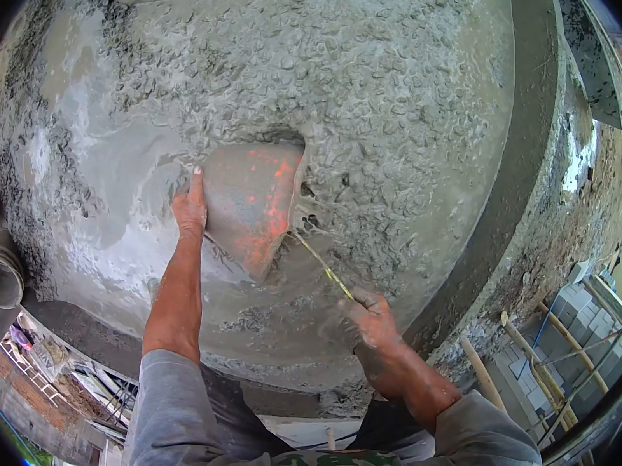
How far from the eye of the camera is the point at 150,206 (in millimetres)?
501

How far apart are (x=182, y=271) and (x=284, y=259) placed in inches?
9.37

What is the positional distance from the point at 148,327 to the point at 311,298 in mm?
433

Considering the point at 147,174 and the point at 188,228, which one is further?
the point at 147,174

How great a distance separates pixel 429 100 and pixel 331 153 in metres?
0.229

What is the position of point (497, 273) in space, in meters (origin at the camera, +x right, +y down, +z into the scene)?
(0.423, 0.092, 0.420)

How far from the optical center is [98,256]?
1.689ft

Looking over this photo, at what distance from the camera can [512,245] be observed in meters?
0.395

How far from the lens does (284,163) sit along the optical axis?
404 millimetres

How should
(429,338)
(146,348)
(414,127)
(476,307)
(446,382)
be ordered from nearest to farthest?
(146,348), (446,382), (414,127), (476,307), (429,338)

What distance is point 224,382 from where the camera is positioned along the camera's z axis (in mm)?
431

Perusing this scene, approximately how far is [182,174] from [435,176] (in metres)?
0.565

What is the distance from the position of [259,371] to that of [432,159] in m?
0.839

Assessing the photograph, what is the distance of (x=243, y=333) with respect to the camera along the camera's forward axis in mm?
673

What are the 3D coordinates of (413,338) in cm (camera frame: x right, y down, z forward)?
(30.8, 32.1, 62.9)

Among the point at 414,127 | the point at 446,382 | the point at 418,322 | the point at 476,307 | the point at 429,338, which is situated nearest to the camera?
the point at 446,382

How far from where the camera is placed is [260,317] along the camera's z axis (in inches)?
25.39

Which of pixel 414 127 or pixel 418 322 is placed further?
pixel 418 322

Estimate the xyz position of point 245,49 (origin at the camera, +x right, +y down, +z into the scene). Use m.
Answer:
(-0.125, -0.348, 0.344)

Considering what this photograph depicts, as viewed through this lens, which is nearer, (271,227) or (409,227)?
(271,227)

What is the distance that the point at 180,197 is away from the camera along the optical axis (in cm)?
37.9

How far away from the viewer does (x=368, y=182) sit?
17.11 inches

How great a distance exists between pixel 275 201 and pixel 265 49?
29.6cm
